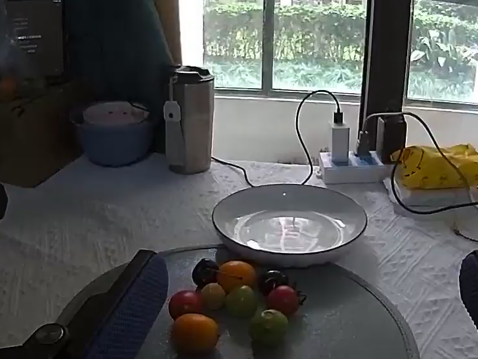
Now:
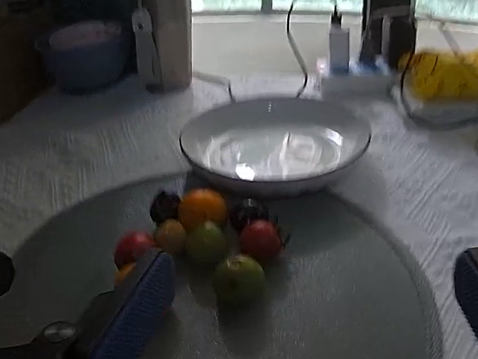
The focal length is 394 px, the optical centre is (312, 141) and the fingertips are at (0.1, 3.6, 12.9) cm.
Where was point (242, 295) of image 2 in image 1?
[272, 338]
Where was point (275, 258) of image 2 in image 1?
[293, 314]
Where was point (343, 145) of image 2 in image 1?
[345, 227]
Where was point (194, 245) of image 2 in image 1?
[232, 302]
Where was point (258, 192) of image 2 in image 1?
[279, 263]
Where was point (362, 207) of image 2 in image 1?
[359, 277]
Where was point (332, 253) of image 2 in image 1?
[337, 311]
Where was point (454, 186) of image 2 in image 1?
[433, 261]
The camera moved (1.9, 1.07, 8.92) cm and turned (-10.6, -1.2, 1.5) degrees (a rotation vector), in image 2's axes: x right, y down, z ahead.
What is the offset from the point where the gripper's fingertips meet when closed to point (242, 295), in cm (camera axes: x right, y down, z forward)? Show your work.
Same point in image 1: (272, 338)
Lens distortion: large, but it mostly cancels out here
Corrected for the turn = (272, 338) rotated by (10.6, 1.2, -1.5) degrees = (287, 254)
Parallax in x = 287 - 242 = 45 px
Pixels from centre = 287 - 312 = -25 px
Depth = (focal length * move right - pixels from centre * move ahead) / parallax = (394 * 1.9 - (-25) * 8.92) / 45 = (748.6 - (-223)) / 45 = 971.6 / 45 = 21.6 cm
Right of the camera: about -4.1 cm
Down from the camera: about 9.0 cm
From the fingertips = (right, down, depth) - fingertips = (-4.1, 9.0, 21.6) - (0.1, 3.6, 12.9) = (-4.2, 5.4, 8.7) cm
Between the fingers? no
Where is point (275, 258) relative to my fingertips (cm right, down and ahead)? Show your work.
Same point in image 1: (293, 314)
Lens distortion: large, but it mostly cancels out here
Corrected for the turn = (293, 314) rotated by (10.6, 1.2, -1.5) degrees = (306, 233)
Parallax in x = 306 - 275 = 31 px
Pixels from centre = 306 - 312 = -6 px
Depth = (focal length * move right - pixels from centre * move ahead) / parallax = (394 * 1.9 - (-6) * 8.92) / 31 = (748.6 - (-53.52)) / 31 = 802.12 / 31 = 25.9 cm
Right of the camera: about -2.5 cm
Down from the camera: about 7.9 cm
From the fingertips = (right, down, depth) - fingertips = (-2.5, 7.9, 25.9) - (0.1, 3.6, 12.9) = (-2.6, 4.3, 13.0) cm
Between the fingers? no
